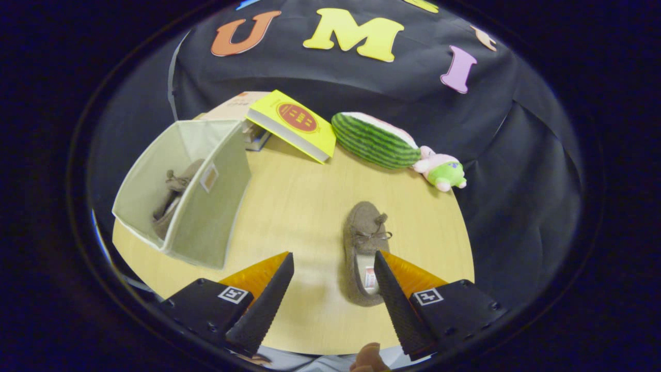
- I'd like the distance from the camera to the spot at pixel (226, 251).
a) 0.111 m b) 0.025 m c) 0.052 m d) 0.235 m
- d) 0.235 m
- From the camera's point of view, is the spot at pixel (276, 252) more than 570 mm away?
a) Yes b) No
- b) No
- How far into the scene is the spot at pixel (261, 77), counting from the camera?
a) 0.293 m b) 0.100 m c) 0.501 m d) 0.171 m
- c) 0.501 m
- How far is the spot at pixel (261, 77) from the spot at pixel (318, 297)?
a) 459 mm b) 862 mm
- b) 862 mm
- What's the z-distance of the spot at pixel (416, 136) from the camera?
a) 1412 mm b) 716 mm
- b) 716 mm
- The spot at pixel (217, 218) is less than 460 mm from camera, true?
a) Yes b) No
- a) Yes
